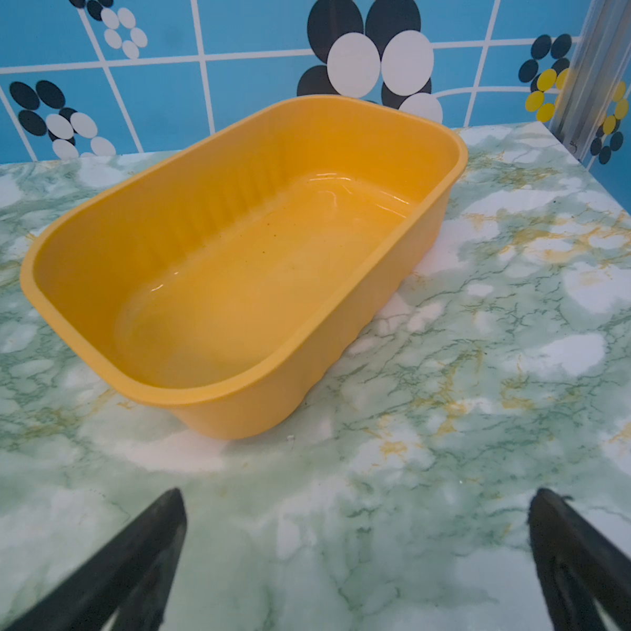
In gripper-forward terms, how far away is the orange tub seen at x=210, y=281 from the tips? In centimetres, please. 16.6 centimetres
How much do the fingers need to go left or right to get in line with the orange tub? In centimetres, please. left by 9.7 centimetres
